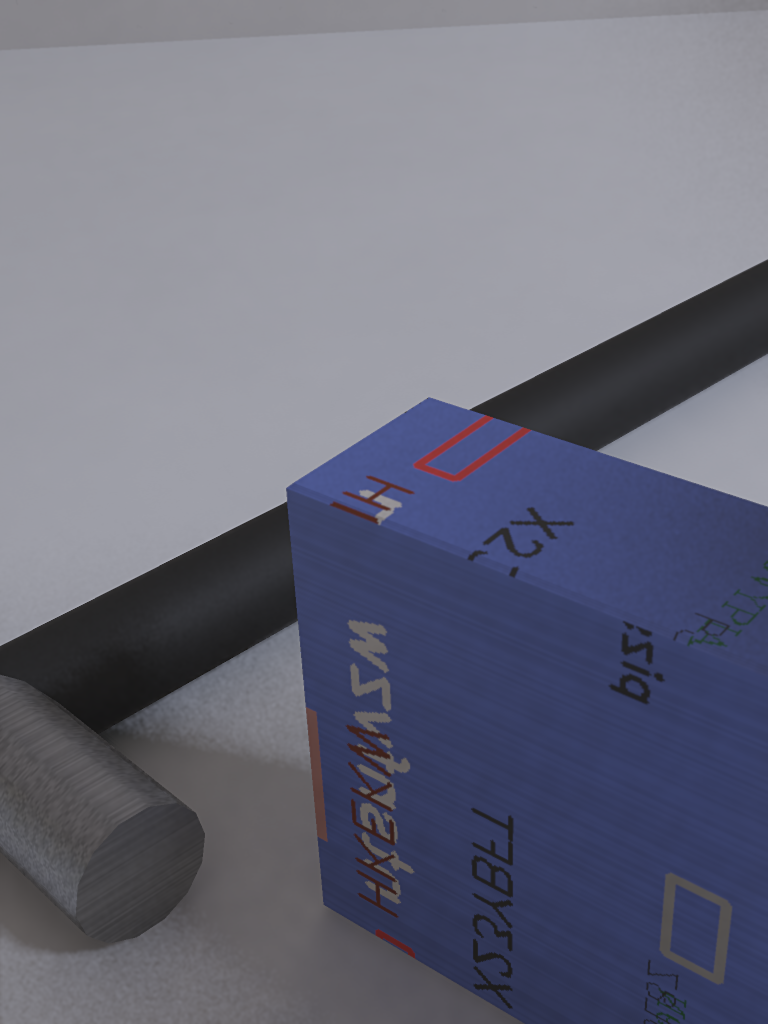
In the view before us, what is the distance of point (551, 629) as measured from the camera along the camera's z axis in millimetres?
192

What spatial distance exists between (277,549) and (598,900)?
128 millimetres

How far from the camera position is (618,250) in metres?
0.515

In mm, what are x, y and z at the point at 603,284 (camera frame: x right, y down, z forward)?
(73, -76, 490)

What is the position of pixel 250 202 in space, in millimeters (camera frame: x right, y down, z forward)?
(-52, -121, 573)

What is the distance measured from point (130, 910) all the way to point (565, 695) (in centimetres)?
9.9

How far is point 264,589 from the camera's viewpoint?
312 mm

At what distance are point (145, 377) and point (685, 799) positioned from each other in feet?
0.948

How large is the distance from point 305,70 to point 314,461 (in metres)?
0.397

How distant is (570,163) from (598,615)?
0.442m

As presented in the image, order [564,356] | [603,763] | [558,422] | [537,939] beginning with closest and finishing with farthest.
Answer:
[603,763] < [537,939] < [558,422] < [564,356]

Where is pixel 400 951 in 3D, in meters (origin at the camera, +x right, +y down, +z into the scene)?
(0.003, 0.075, 0.251)

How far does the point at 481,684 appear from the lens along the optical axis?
0.206 meters

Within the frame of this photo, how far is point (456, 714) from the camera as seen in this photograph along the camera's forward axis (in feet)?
0.697

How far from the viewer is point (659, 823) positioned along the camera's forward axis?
195 millimetres

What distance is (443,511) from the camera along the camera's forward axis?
20.6 centimetres

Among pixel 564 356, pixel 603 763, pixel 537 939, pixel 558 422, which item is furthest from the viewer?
pixel 564 356

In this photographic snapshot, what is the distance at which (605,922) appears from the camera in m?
0.212

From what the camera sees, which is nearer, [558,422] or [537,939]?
[537,939]

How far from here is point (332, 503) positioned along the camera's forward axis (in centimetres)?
21.0

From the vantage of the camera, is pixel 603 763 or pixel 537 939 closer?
pixel 603 763
